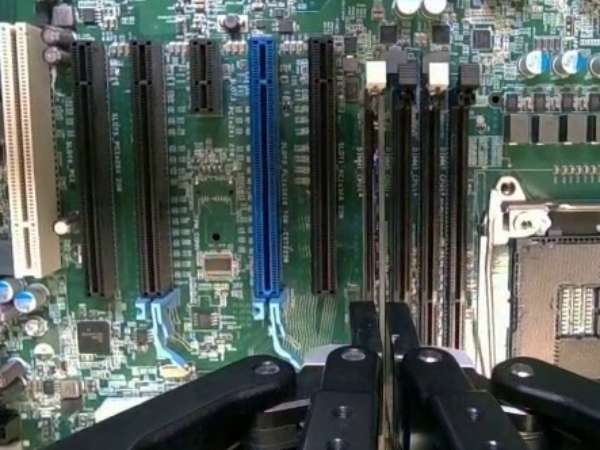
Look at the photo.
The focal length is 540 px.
distance from camera to pixel (310, 224)? Roughly is fine. Write numbers in words. Answer: One hundred ninety-three millimetres.
distance camera pixel (446, 317)
Roughly is fine. Write numbers in words. Answer: One hundred ninety-eight millimetres.
If you measured straight from pixel (61, 8) to pixel (416, 359) with a ruler, what would you get? Roughly is fine. Write numbers in words. Answer: One hundred sixty-seven millimetres.
For this image, determine the depth of pixel (416, 359). Roughly is fine. Write numbers in words. Answer: One hundred seventeen millimetres.
